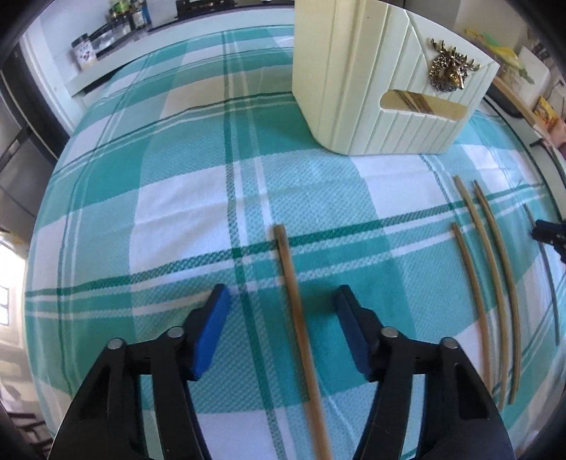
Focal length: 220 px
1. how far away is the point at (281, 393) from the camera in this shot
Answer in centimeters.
I'd estimate 10 cm.
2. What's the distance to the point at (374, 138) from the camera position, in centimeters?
Depth: 14 cm.
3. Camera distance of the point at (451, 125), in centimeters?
Approximately 13 cm.
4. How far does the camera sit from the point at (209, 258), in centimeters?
About 13 cm.
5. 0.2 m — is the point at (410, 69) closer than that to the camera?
yes
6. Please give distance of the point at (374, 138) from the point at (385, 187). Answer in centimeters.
About 4 cm apart.
